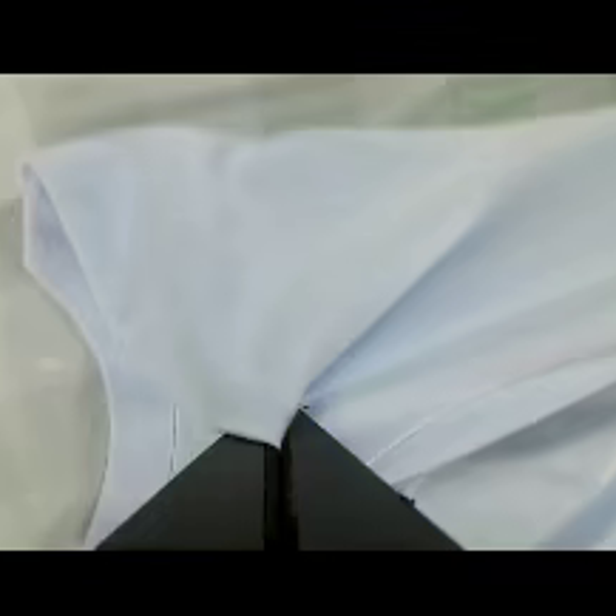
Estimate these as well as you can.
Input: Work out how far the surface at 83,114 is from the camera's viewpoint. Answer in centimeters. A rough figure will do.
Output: 22 centimeters.
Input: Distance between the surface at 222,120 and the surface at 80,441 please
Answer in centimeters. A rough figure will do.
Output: 12 centimeters.
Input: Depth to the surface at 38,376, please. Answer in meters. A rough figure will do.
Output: 0.23 meters.
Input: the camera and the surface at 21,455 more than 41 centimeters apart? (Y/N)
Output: N.
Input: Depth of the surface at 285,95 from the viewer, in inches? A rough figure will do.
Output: 10 inches.
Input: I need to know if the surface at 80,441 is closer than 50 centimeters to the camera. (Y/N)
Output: Y.
